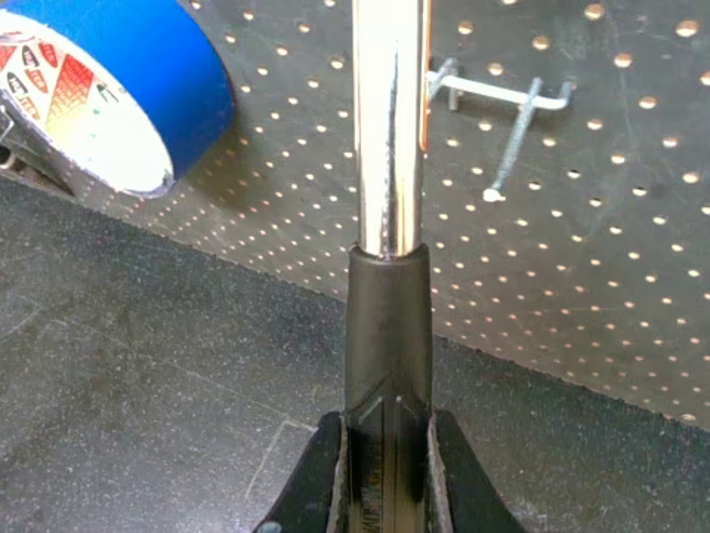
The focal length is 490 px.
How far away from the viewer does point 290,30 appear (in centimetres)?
19.6

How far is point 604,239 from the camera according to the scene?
0.21 meters

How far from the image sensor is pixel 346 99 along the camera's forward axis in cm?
21.2

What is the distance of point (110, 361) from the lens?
38.7 centimetres

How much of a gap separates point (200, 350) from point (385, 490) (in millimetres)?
324

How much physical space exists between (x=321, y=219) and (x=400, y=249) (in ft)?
0.76

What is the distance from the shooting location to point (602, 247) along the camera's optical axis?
0.22 metres

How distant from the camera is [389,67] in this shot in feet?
0.22

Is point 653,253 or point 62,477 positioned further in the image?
point 62,477

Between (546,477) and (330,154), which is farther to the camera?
(546,477)

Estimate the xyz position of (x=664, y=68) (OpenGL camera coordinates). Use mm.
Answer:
(96, 61, -143)

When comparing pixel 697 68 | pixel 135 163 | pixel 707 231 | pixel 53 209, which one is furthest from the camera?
pixel 53 209

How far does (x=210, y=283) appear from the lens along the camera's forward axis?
1.352ft

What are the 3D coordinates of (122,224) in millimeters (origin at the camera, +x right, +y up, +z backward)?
(-210, 38, -451)

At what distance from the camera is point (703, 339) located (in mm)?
236

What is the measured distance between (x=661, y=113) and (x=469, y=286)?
0.504 feet

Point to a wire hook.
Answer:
[506, 95]

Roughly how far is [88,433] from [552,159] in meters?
0.36
